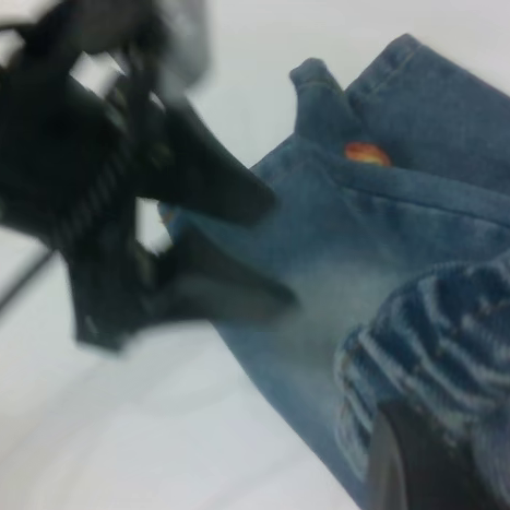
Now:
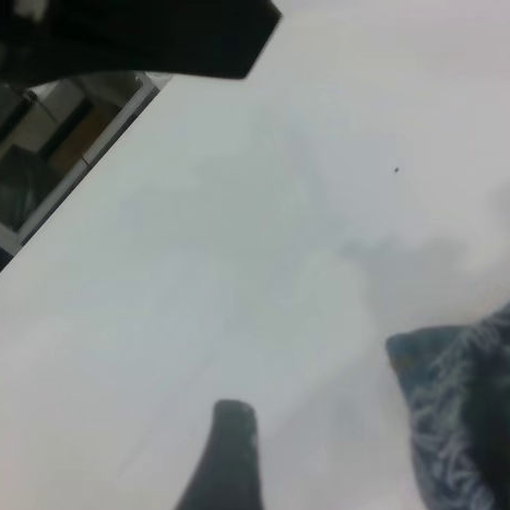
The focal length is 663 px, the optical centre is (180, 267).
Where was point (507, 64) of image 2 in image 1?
out of view
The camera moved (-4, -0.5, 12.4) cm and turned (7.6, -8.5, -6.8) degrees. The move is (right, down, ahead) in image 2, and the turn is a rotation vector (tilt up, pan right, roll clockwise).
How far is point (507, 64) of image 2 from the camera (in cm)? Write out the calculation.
Match in image 1: out of view, so can't triangulate
Depth by eye ≈ 44.1 cm
